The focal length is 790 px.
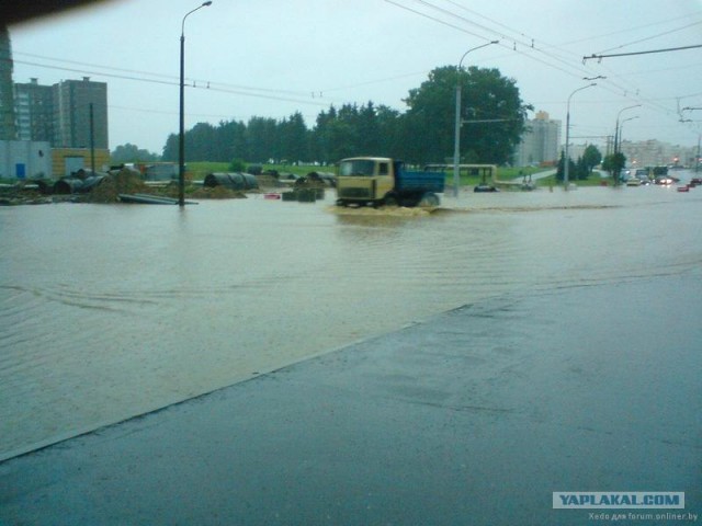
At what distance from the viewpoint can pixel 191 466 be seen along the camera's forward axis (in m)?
5.10

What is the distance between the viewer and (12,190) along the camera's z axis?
4959 centimetres

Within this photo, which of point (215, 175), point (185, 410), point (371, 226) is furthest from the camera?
point (215, 175)

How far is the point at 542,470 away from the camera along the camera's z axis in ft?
16.6

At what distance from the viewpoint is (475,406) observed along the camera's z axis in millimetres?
6477

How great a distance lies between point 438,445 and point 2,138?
5363 centimetres

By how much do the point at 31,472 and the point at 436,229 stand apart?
21561mm

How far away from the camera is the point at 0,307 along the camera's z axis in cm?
1137

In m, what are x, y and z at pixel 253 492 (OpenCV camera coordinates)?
(-0.57, 1.36, 4.69)

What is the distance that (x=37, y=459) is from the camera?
526cm

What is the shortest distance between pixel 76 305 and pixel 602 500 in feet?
28.8

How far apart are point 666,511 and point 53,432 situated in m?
4.29

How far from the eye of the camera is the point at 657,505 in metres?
4.58

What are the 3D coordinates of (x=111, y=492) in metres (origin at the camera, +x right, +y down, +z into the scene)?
(-1.42, 1.36, 4.70)

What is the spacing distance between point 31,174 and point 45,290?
72080 mm

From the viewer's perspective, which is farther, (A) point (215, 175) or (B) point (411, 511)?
(A) point (215, 175)

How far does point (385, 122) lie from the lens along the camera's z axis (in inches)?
3147

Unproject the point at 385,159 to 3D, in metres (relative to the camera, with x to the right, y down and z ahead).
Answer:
(1.56, -4.69, 35.84)

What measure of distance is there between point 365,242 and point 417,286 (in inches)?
303

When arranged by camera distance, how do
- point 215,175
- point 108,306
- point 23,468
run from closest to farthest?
1. point 23,468
2. point 108,306
3. point 215,175

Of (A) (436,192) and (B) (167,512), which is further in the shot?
(A) (436,192)

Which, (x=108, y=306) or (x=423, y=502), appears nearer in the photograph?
(x=423, y=502)

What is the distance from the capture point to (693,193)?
78812mm
